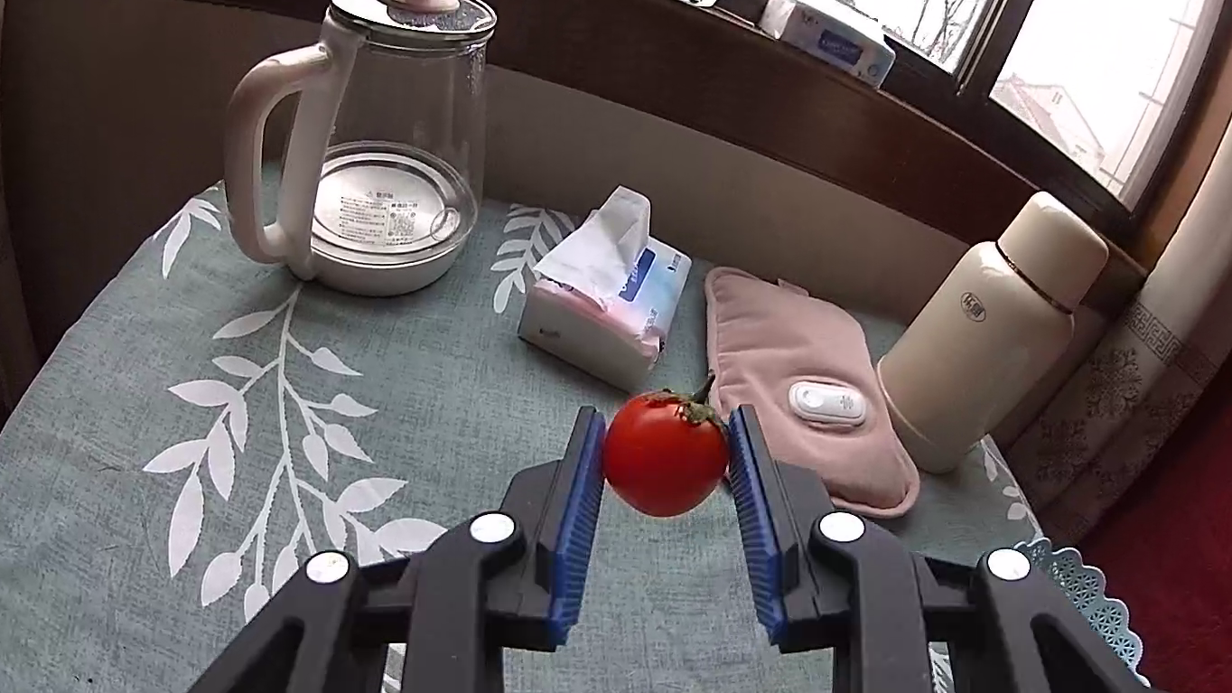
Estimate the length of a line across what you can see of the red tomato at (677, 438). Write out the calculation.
Real span ~ 2.7 cm
Endpoints: (619, 497), (709, 407)
Apparent span = sqrt((709 - 619)**2 + (497 - 407)**2) = 127 px
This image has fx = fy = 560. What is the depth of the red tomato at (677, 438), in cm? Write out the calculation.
Distance from the camera = focal length * real span / apparent span = 560 * 2.7 / 127 = 11.9 cm
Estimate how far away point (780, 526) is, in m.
0.078
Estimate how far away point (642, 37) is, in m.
0.487
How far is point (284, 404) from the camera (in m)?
0.244
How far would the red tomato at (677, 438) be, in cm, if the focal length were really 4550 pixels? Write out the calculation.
Distance from the camera = focal length * real span / apparent span = 4550 * 2.7 / 127 = 96.7 cm
